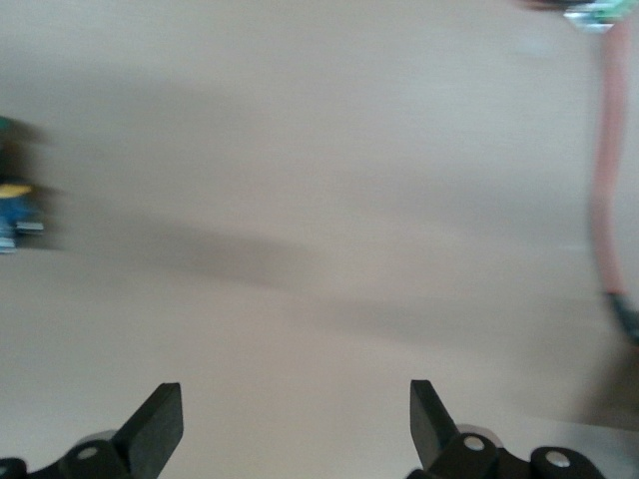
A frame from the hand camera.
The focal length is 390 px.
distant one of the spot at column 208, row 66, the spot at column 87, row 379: spot at column 87, row 379
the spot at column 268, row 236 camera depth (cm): 26.3
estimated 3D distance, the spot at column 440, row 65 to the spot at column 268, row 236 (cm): 15.1
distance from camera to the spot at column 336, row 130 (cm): 24.0
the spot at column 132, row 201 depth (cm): 24.8
